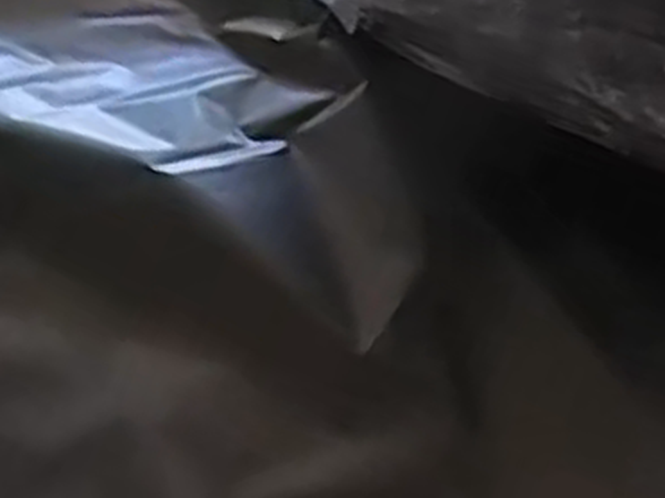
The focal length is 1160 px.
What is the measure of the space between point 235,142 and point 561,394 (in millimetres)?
220

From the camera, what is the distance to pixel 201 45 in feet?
2.342

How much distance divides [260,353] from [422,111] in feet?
0.608

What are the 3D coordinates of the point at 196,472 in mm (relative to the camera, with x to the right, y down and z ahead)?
(-66, 105, 556)

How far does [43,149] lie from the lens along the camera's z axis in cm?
62.4

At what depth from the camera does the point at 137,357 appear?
0.588 m

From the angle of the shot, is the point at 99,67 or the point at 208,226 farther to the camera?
the point at 99,67

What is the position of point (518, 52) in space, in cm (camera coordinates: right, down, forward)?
(9.8, -10.5, 62.1)

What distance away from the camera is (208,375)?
583 millimetres

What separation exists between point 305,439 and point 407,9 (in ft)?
0.767

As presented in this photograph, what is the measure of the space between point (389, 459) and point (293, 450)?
45 millimetres

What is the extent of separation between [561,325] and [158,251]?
0.688ft

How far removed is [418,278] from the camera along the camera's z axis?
0.613 metres

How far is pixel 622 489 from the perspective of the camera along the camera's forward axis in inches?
21.80

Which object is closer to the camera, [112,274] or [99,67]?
[112,274]

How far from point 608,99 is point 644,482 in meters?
0.212

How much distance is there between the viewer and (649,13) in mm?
581

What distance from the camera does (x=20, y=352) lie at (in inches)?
23.02

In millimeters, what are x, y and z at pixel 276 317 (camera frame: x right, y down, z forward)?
(-29, 34, 594)

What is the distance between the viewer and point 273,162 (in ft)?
2.125
